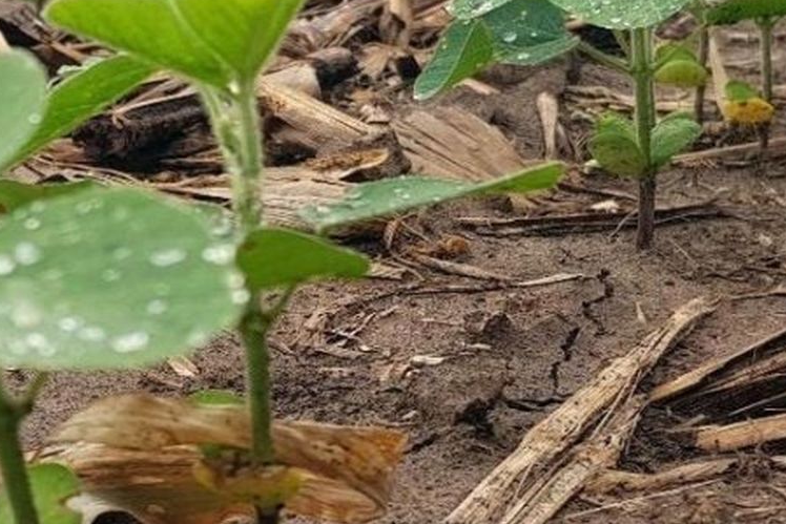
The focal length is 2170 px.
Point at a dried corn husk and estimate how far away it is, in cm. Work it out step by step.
Pixel: (187, 482)
Opposite edges: (61, 454), (389, 473)
Size in the image = sqrt((389 - 61)^2 + (473 - 454)^2) = 329 px
Actual size: about 7.2 cm
Depth = focal length * actual size / size in the image = 2170 * 7.2 / 329 = 47.5 cm
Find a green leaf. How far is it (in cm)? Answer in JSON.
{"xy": [68, 283], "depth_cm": 34.8}
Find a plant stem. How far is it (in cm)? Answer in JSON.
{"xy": [254, 347], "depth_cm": 44.3}
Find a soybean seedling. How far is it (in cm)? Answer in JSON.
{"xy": [223, 65], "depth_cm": 42.6}
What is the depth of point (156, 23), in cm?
41.3
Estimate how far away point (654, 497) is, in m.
0.554
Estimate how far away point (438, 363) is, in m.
0.639
